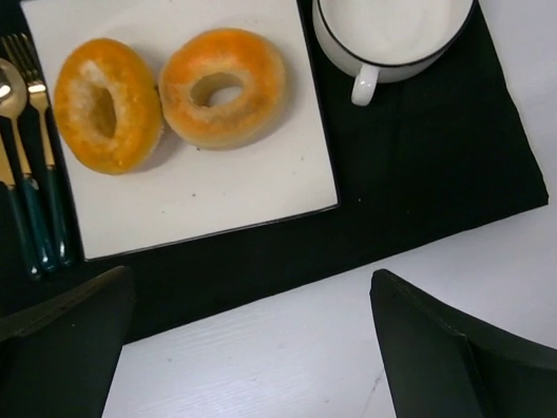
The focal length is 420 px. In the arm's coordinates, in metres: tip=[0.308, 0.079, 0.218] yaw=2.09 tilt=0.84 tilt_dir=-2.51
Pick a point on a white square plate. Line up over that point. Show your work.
White square plate: at (206, 201)
Spot straight below the gripper: (290, 239)
Gap right in the image ~ -0.068 m
Gap up in the image ~ 0.031 m
Image right, in the arm's axes = (cos(yaw), sin(yaw)) = (cos(2.09), sin(2.09)) = (-0.496, 0.868)
Image up, in the arm's axes = (-sin(yaw), cos(yaw)) = (-0.868, -0.496)
Move = gap right * image right + gap up * image up = -0.068 * (-0.496, 0.868) + 0.031 * (-0.868, -0.496) = (0.007, -0.074) m
New position = tip + move = (0.308, 0.079) + (0.007, -0.074) = (0.315, 0.005) m
Distance to move = sqrt(0.007**2 + (-0.074)**2) = 0.074 m
Lined up to begin with (within 0.02 m)? 0.074 >= 0.02, so no
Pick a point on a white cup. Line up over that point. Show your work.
White cup: at (395, 18)
Spot straight below the gripper: (290, 239)
Gap right in the image ~ 0.079 m
Gap up in the image ~ 0.169 m
Image right, in the arm's axes = (cos(yaw), sin(yaw)) = (cos(2.09), sin(2.09)) = (-0.496, 0.868)
Image up, in the arm's axes = (-sin(yaw), cos(yaw)) = (-0.868, -0.496)
Move = gap right * image right + gap up * image up = 0.079 * (-0.496, 0.868) + 0.169 * (-0.868, -0.496) = (-0.186, -0.015) m
New position = tip + move = (0.308, 0.079) + (-0.186, -0.015) = (0.122, 0.064) m
Distance to move = sqrt((-0.186)**2 + (-0.015)**2) = 0.187 m
Lined up to begin with (within 0.02 m)? 0.187 >= 0.02, so no
